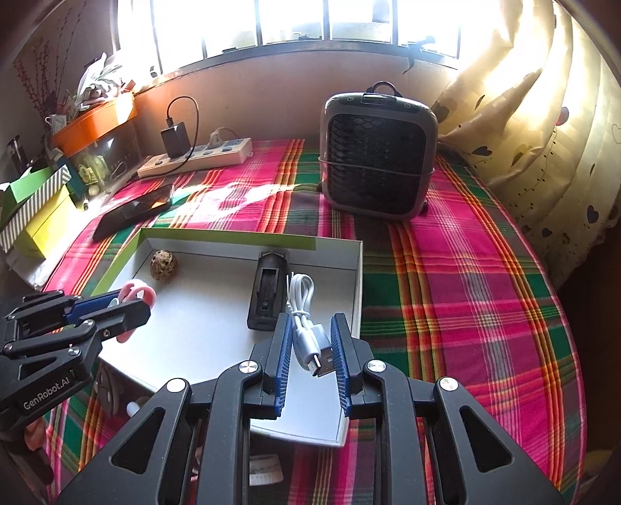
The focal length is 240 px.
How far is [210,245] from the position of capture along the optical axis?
217 mm

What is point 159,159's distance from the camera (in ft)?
1.349

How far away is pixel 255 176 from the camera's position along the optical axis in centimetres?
34.5

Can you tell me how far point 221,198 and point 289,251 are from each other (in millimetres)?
160

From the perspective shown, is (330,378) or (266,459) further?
(330,378)

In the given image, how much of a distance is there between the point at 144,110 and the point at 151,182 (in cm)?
27.8

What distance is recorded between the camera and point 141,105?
0.421 m

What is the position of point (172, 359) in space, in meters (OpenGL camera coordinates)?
(-0.108, -0.079, -0.156)

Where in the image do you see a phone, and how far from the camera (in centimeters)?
(134, 212), 29.3 centimeters

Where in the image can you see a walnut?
(163,264)

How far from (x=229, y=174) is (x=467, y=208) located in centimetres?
36.7

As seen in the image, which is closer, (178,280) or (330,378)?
(330,378)

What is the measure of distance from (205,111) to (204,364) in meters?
0.549

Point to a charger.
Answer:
[174,140]

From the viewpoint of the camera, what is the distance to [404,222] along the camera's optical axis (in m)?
0.254

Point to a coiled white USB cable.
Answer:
[307,314]

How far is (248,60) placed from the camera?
1.186ft

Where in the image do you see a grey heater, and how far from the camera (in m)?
[379, 155], 0.202 m

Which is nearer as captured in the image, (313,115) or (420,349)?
(420,349)

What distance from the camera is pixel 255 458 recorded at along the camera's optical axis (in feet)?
0.312

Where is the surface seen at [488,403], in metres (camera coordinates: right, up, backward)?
(0.135, -0.107, -0.116)

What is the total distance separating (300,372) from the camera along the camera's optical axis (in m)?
0.152
